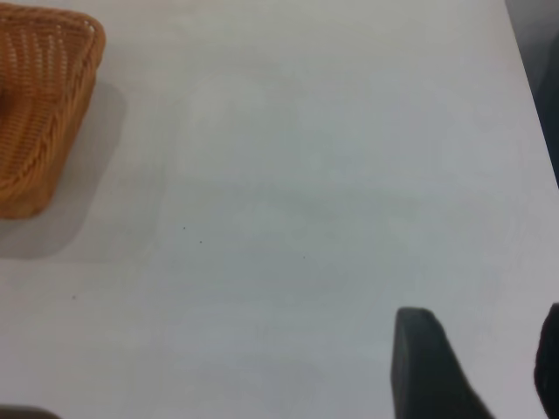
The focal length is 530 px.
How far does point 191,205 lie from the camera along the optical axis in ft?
1.569

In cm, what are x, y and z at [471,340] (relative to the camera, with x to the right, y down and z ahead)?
(15.9, 10.3, 43.5)

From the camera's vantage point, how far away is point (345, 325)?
433 millimetres

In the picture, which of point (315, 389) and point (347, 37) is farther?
point (347, 37)

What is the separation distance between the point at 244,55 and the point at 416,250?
0.913ft

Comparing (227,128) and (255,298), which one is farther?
(227,128)

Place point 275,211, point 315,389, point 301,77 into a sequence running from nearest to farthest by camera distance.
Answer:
1. point 315,389
2. point 275,211
3. point 301,77

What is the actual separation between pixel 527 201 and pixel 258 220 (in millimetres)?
256

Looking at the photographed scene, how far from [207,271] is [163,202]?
80mm

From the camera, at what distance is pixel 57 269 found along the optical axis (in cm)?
43.8

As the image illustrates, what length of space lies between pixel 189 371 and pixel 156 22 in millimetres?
386

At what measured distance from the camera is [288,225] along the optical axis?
1.560ft

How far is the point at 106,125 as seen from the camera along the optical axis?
51.5cm

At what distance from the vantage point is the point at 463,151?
532 mm

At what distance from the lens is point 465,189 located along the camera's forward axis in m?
0.509

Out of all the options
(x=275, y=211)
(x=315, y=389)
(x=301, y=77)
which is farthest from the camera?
(x=301, y=77)

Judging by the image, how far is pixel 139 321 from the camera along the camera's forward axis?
1.384 feet

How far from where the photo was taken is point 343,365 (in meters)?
0.417

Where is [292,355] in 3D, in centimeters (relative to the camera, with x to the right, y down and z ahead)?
(1.4, 11.2, 41.7)

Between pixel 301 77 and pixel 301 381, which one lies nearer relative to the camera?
pixel 301 381

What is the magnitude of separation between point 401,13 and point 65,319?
493mm

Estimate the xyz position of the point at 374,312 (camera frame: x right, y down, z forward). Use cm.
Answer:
(8.2, 8.2, 44.0)
